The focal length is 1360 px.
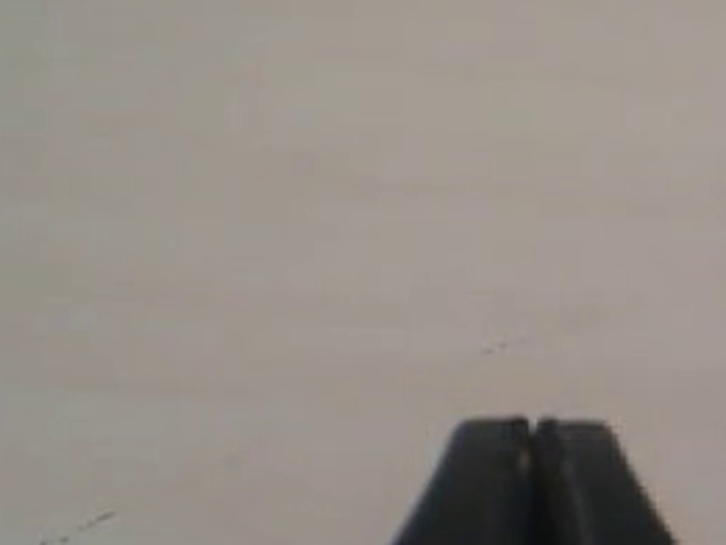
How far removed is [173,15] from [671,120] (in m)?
0.20

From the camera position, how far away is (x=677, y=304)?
0.40m

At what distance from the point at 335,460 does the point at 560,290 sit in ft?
0.30

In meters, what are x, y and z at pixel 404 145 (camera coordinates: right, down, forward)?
(0.014, -0.043, 0.466)

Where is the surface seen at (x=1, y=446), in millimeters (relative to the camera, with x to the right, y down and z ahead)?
(-90, 43, 368)

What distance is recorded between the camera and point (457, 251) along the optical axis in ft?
1.39

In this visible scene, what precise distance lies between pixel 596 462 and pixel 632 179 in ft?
1.16

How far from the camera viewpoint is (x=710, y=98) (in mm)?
486

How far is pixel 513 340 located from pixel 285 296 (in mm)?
69

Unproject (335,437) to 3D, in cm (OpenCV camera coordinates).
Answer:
(-0.7, 4.3, 36.5)

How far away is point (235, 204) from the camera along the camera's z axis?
1.454 ft

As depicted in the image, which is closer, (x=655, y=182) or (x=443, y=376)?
(x=443, y=376)

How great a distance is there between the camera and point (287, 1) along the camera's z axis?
543 millimetres

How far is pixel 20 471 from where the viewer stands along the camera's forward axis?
0.36 m

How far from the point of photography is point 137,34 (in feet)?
1.72

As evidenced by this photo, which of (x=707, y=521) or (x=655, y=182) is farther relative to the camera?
(x=655, y=182)

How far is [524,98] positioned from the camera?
1.599 feet

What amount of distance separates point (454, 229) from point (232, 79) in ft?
0.38

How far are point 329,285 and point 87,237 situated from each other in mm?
77

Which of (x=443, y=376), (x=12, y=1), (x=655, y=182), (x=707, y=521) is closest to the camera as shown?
(x=707, y=521)

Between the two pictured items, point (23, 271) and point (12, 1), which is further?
point (12, 1)

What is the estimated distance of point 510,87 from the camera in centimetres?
49.4

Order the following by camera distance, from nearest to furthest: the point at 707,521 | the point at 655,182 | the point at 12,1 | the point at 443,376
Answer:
the point at 707,521
the point at 443,376
the point at 655,182
the point at 12,1
